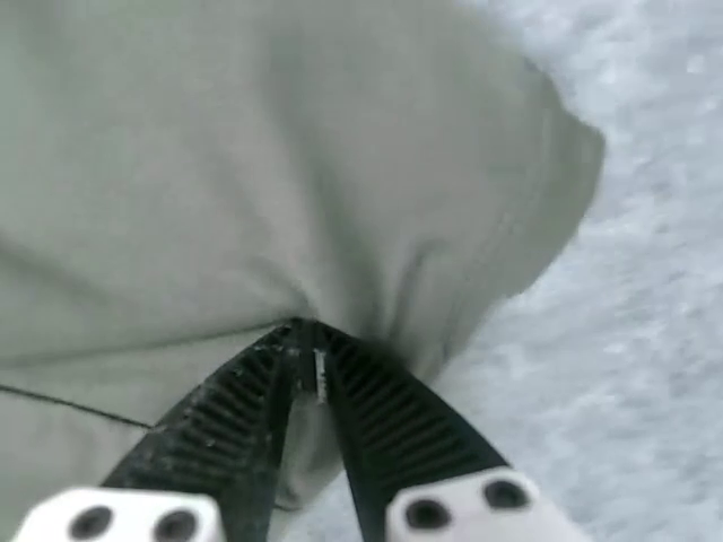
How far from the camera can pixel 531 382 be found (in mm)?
132

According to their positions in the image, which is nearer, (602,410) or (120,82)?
(120,82)

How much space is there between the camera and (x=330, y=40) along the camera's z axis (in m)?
0.099

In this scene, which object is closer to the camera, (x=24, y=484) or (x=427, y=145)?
(x=427, y=145)

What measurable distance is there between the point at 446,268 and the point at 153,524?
2.92 inches

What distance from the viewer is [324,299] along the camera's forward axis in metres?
0.118

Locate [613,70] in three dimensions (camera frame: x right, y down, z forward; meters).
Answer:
(0.051, -0.038, 0.102)

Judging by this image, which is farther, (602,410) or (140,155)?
(602,410)

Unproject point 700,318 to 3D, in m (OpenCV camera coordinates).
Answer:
(0.086, 0.014, 0.128)

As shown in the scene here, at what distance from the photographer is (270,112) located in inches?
4.05

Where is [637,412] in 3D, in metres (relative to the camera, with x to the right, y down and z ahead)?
(0.076, 0.040, 0.138)

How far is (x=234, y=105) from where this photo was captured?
0.335 feet

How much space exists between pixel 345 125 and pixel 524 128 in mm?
37

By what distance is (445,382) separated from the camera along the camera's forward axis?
131mm

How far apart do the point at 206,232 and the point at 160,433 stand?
4.2 centimetres

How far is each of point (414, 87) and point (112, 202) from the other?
67 mm

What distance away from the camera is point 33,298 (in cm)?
11.4

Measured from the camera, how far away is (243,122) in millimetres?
103

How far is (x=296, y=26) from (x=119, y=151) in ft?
0.143

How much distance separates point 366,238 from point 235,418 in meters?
0.046

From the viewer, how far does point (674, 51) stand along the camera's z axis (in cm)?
10.1
